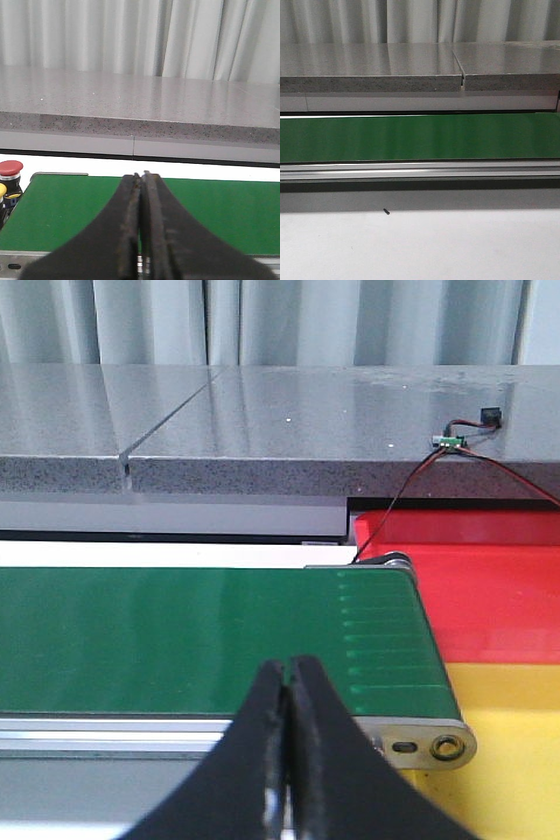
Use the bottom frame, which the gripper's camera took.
**Question:** Which one's further back, the point at (126, 743) or the red tray at (524, 596)?
**Answer:** The red tray at (524, 596)

**Question:** I'd like the distance from the camera to the point at (49, 511). [mm]
**Answer:** 605 mm

**Question:** Is the point at (99, 693) more than 580 mm from where the picture was taken? Write 1 for yes and 0 for no.
**Answer:** 0

**Question:** I'd like the distance from the camera to the point at (22, 819). [mm]
**Answer:** 308 mm

**Question:** Which of the point at (73, 614) or the point at (108, 686) is the shorter distance from the camera?
**Answer:** The point at (108, 686)

